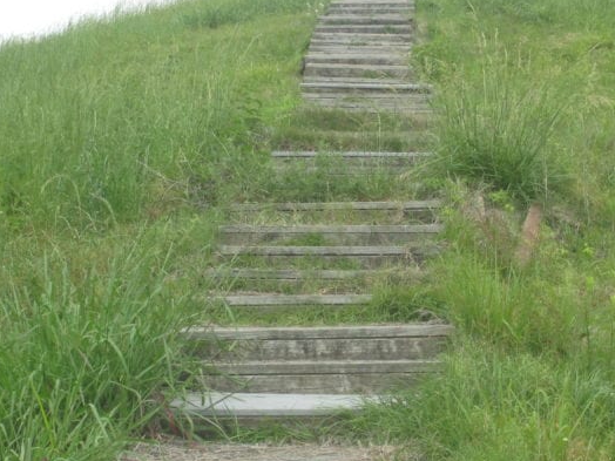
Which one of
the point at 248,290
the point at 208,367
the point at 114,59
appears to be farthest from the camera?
the point at 114,59

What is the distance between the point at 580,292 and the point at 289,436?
2.08 meters

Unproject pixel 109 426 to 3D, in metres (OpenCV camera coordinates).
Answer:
(-0.90, 0.89, 4.68)

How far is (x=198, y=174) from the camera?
26.0 feet

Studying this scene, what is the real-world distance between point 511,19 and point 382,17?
163 centimetres

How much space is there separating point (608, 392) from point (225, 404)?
1885 mm

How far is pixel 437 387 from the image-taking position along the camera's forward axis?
196 inches

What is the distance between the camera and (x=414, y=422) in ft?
16.1

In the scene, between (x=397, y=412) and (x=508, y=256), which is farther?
(x=508, y=256)

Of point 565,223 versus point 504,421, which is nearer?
point 504,421

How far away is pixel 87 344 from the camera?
4.80 metres

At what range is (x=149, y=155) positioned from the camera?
7792mm

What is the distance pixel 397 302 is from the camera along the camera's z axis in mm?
6102

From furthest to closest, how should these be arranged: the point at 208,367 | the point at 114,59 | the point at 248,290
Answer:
1. the point at 114,59
2. the point at 248,290
3. the point at 208,367

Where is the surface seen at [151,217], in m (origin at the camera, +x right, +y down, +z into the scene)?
(-1.09, -0.09, 7.22)

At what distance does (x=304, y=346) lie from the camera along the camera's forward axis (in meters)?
5.82

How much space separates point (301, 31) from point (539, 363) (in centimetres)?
852

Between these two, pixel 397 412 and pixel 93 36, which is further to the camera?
pixel 93 36

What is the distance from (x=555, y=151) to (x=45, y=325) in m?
4.41

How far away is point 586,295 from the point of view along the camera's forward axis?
19.4ft

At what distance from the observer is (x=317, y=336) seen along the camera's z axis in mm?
5811

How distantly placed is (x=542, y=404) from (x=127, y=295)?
2094 millimetres

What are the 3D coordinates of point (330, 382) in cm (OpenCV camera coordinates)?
(12, 83, 561)
